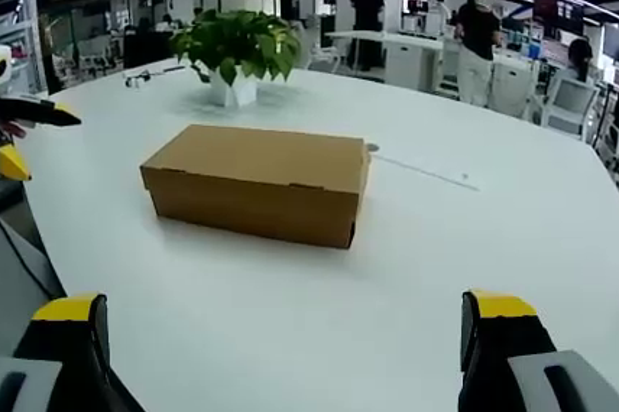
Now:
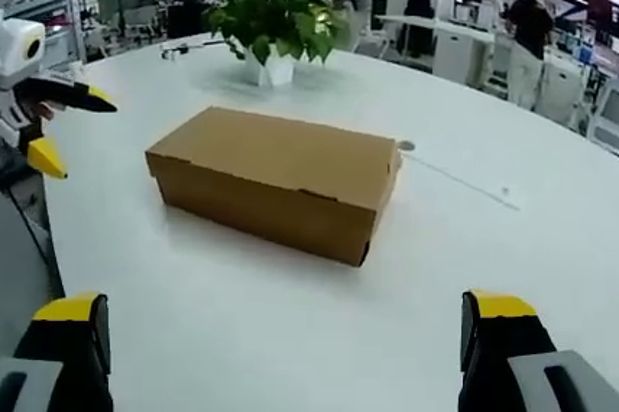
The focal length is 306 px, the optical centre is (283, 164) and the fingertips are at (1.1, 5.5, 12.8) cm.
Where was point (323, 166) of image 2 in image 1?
[305, 164]
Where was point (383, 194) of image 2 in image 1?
[361, 182]
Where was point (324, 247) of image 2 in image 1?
[313, 236]
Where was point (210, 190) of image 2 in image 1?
[204, 196]
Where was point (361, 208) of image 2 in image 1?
[346, 193]
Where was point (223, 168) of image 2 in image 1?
[216, 173]
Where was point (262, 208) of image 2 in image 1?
[255, 206]
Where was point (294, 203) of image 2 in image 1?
[284, 197]
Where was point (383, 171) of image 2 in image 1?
[358, 163]
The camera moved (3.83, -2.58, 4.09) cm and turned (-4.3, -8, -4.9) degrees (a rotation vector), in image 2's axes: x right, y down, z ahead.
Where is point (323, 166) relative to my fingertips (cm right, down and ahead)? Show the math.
Match in image 1: (305, 164)
Lens distortion: small
Corrected for the turn = (305, 164) rotated by (4.3, 8, 4.9) degrees = (350, 145)
Disparity in x = 350 - 323 = 27 px
Pixels from centre = 350 - 283 = 67 px
Depth = (focal length * move right - pixels from centre * move ahead) / disparity = (306 * 3.83 - 67 * 4.09) / 27 = (1171.98 - 274.03) / 27 = 897.95 / 27 = 33.3 cm
Right of the camera = (x - centre x) * depth / focal length = (323 - 283) * 33.3 / 306 = 4.4 cm
Down from the camera = (y - centre y) * depth / focal length = (166 - 164) * 33.3 / 306 = 0.2 cm
From the fingertips = (right, down, depth) - fingertips = (4.4, 0.2, 33.3) - (1.1, 5.5, 12.8) = (3.3, -5.3, 20.5) cm
Between the fingers? no
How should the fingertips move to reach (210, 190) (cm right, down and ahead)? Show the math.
Match in image 1: (204, 196)
Lens distortion: small
Corrected for the turn = (204, 196) rotated by (4.3, 8, 4.9) degrees = (247, 168)
Disparity in x = 247 - 210 = 37 px
Pixels from centre = 247 - 283 = -36 px
Depth = (focal length * move right - pixels from centre * move ahead) / disparity = (306 * 3.83 - (-36) * 4.09) / 37 = (1171.98 - (-147.24)) / 37 = 1319.22 / 37 = 35.7 cm
Right of the camera: about -8.7 cm
Down from the camera: about 3.1 cm
From the fingertips = (right, down, depth) - fingertips = (-8.7, 3.1, 35.7) - (1.1, 5.5, 12.8) = (-9.8, -2.4, 22.9) cm
Between the fingers? no
